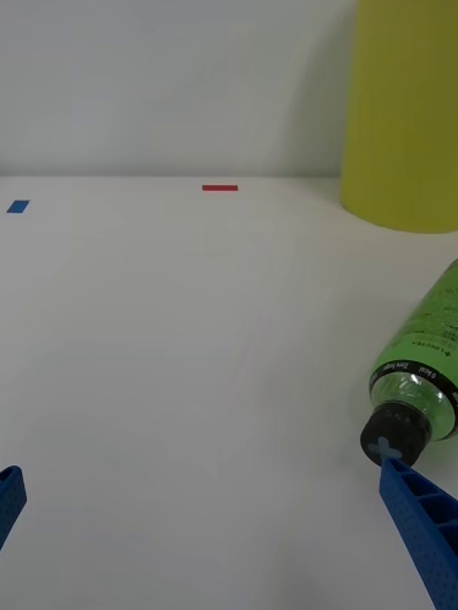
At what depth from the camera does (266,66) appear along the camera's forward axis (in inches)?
23.75

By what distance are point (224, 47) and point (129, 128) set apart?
0.498 ft

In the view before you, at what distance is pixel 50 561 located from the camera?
22.3 centimetres

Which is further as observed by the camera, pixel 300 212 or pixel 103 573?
pixel 300 212

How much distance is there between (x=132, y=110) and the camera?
2.043 feet

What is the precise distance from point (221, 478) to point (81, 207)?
0.410 meters

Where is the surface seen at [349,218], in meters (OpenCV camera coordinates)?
(0.138, -0.098, 0.567)

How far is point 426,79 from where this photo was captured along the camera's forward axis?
45.2 centimetres

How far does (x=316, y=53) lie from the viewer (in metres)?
0.599

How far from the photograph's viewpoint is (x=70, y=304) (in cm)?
40.3

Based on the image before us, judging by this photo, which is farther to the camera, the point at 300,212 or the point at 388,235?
the point at 300,212

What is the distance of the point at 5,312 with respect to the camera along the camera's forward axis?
390 millimetres

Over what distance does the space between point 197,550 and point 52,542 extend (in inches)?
2.92

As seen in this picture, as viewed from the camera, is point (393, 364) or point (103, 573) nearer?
point (103, 573)

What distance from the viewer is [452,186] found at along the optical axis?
1.665 feet

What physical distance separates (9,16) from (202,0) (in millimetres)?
222

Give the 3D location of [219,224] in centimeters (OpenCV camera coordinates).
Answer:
(-1.1, -8.8, 54.1)

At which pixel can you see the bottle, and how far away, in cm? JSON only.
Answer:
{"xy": [443, 349], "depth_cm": 27.1}
